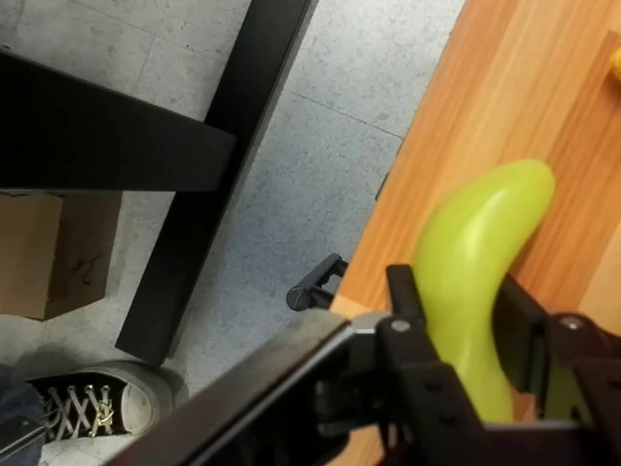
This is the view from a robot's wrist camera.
Prompt: Quick one: depth of the toy banana at (x=473, y=234) in millimetres?
Response: 153

Prompt: what is distance of the spot at pixel (x=168, y=358) to the camera
Answer in millimetres.
Response: 792

Prompt: Distance from camera: which is greater, the spot at pixel (x=197, y=404) or the spot at pixel (x=168, y=81)?
Response: spot at pixel (x=168, y=81)

Prompt: Distance, the spot at pixel (x=197, y=404) to the toy banana at (x=473, y=234) in millimetres?
Response: 90

